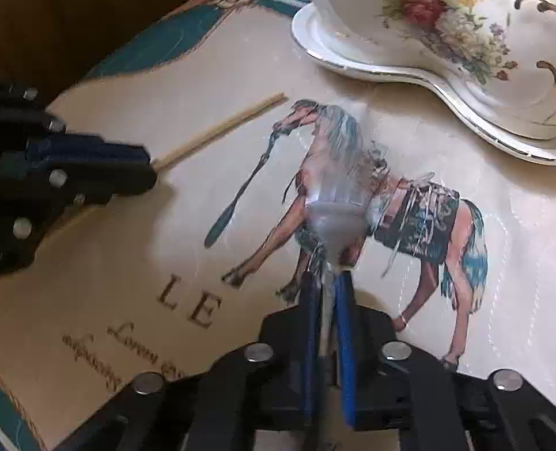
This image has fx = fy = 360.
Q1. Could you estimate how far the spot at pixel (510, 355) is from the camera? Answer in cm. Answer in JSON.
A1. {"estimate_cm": 10.7}

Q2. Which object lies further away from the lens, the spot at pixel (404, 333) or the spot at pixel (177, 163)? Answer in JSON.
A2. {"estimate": "spot at pixel (177, 163)"}

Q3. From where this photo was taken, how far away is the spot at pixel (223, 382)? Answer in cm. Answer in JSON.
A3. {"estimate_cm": 7.2}

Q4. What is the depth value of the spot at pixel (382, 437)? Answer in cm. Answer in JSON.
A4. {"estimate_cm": 10.1}

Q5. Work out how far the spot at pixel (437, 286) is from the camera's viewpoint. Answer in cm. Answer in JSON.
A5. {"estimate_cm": 12.6}

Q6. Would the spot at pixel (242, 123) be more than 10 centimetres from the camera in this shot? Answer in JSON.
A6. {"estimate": true}

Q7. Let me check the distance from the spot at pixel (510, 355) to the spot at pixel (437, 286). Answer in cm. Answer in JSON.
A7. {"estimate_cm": 4.2}

